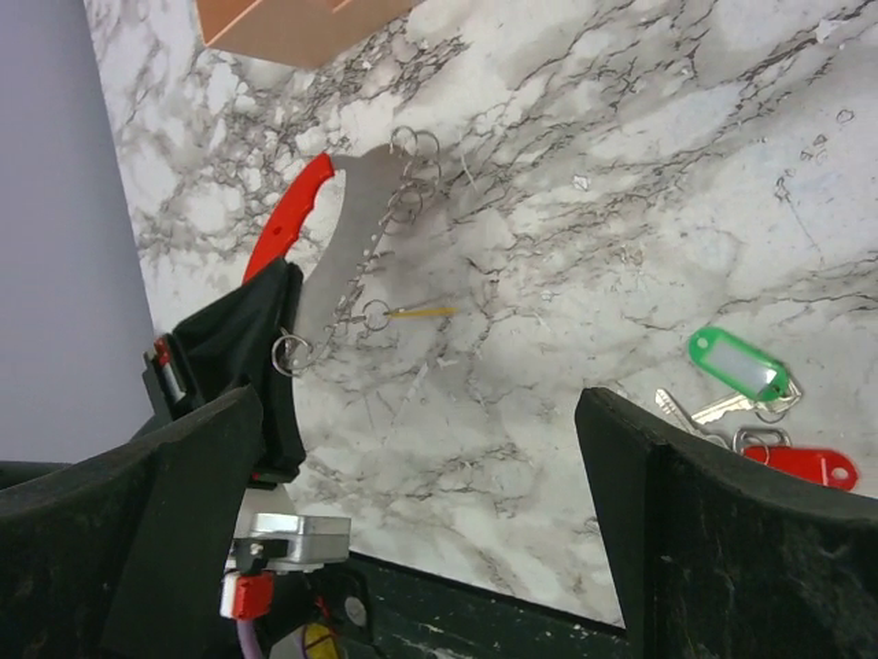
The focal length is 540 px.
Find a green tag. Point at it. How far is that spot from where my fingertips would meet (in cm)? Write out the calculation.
Where the fingertips would meet: at (416, 398), depth ≈ 14.9 cm
Green tag: at (751, 371), depth ≈ 26.3 cm
Ahead = object depth - fingertip depth = 26.3 - 14.9 = 11.4 cm
Right of the fingertips ≈ 15.9 cm
Down from the fingertips ≈ 0.1 cm
Total distance = √(ahead² + right² + down²) = √(11.4² + 15.9² + 0.1²) = 19.6 cm
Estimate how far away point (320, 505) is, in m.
0.53
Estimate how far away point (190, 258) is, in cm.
60.5
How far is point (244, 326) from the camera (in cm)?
31.6
